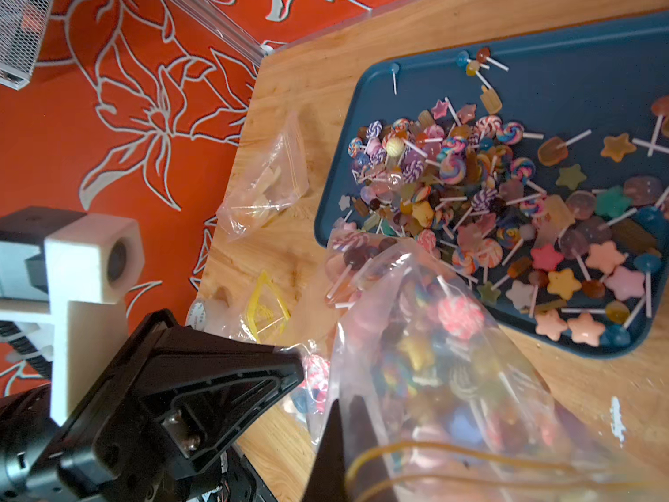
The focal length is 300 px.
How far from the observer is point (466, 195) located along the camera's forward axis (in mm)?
297

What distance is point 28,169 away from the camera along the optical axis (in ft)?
1.766

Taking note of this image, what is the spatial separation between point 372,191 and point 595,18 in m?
0.266

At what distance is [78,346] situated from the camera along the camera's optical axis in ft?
0.459

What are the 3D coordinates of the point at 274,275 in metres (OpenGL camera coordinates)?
(-0.107, -0.041, -0.541)

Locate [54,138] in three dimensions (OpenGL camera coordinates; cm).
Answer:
(-49.8, 18.7, -55.2)

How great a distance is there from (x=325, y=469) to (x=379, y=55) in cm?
51.2

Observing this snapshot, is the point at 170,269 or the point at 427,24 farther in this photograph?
the point at 170,269

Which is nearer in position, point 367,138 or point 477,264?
point 477,264

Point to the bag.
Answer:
(439, 376)

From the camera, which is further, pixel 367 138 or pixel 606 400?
pixel 367 138

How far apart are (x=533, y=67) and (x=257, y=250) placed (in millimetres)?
498

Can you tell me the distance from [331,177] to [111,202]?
47.7cm

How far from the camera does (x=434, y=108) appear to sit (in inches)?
14.25

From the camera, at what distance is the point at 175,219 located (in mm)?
716

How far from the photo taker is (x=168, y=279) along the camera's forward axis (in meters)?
0.734

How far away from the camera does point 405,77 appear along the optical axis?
0.405 metres

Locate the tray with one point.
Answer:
(599, 63)

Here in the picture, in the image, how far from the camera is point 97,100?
1.899 feet
